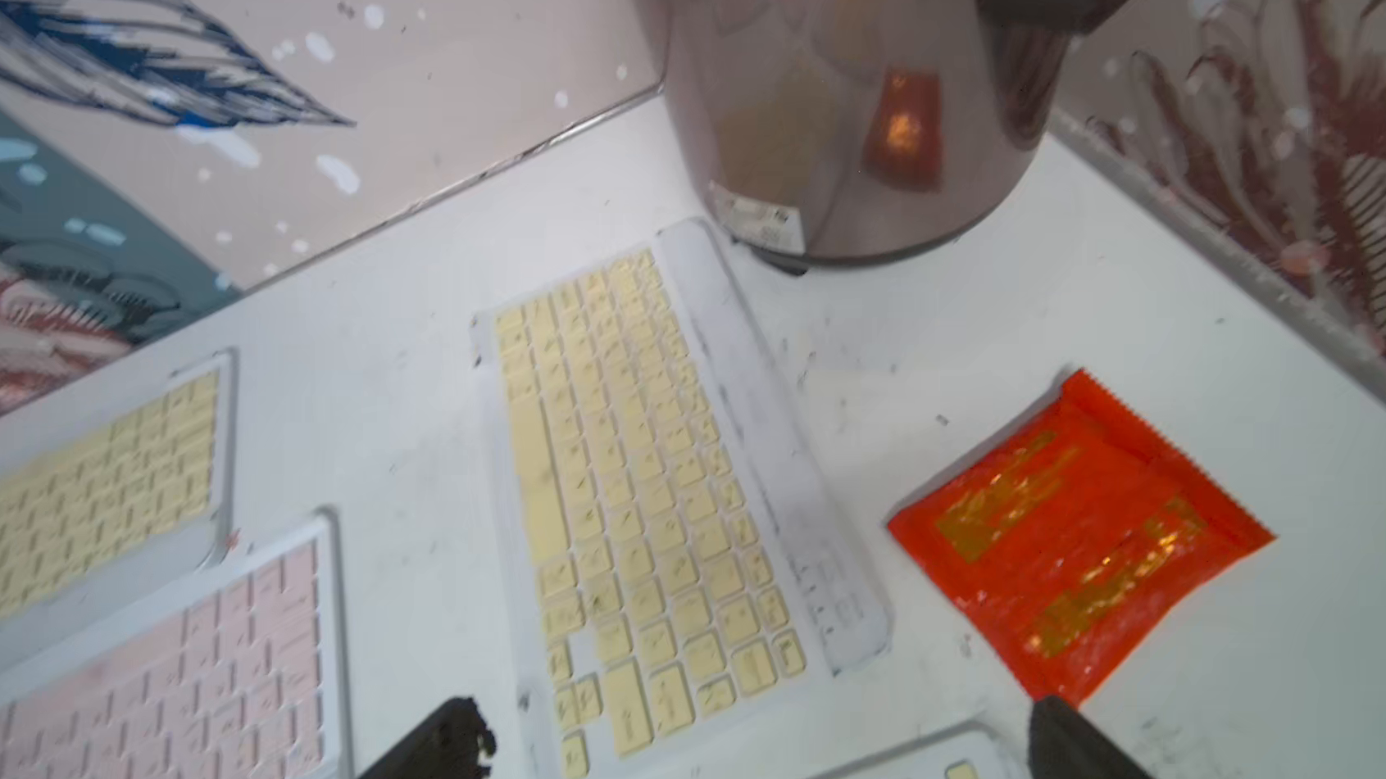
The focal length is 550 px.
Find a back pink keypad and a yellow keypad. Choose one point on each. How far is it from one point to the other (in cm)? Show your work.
Back pink keypad: at (169, 735), depth ≈ 24.9 cm
Yellow keypad: at (644, 533), depth ≈ 25.1 cm
Difference in the image plane ≈ 23.0 cm
Depth difference = 25.1 - 24.9 = 0.2 cm
Straight-line distance = √(difference in the image plane² + depth difference²) = √(23.0² + 0.2²) = 23.0 cm
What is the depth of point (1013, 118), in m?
0.228
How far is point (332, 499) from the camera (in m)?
0.294
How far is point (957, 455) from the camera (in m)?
0.247
